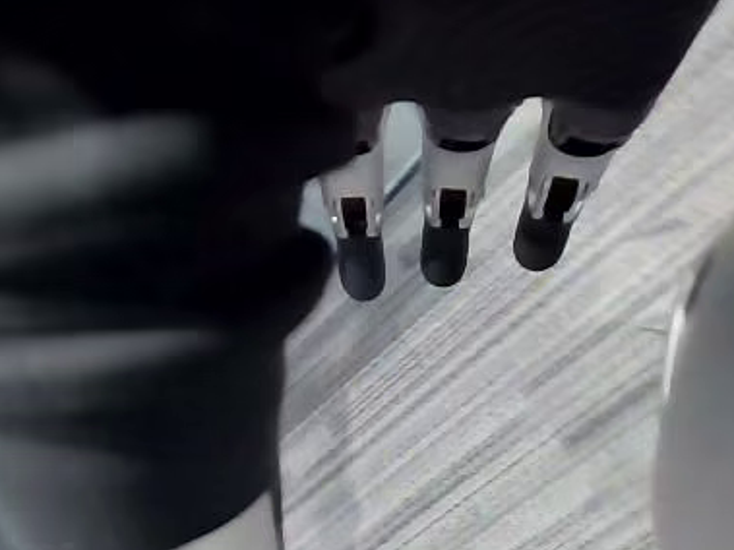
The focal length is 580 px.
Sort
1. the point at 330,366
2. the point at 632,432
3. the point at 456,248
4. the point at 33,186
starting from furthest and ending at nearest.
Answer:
1. the point at 330,366
2. the point at 632,432
3. the point at 456,248
4. the point at 33,186

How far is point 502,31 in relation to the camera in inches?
2.68

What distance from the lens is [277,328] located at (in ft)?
0.207

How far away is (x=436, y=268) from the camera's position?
0.725 feet

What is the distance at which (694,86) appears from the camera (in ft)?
1.950

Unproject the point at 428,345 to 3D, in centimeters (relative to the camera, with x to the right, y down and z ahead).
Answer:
(7.2, 8.3, 68.1)

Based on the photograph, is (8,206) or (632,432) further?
(632,432)

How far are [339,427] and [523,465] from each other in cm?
23.9

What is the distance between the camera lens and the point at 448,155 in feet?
0.525

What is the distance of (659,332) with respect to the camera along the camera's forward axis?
54.9 centimetres

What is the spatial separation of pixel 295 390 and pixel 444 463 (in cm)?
23.2

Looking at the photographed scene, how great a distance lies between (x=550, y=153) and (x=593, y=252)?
19.66 inches

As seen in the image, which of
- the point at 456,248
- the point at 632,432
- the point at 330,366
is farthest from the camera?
the point at 330,366

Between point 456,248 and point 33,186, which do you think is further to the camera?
point 456,248

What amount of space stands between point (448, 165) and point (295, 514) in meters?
0.659

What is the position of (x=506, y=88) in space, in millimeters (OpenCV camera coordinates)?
(18, -24, 77)

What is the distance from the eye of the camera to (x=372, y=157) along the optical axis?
0.470ft

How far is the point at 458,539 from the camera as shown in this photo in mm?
602

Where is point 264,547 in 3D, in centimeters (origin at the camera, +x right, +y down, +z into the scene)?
(-1.2, 3.3, 6.9)

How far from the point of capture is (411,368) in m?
0.685

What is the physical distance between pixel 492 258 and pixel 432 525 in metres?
0.309

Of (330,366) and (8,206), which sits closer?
(8,206)

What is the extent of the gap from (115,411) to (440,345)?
24.89 inches
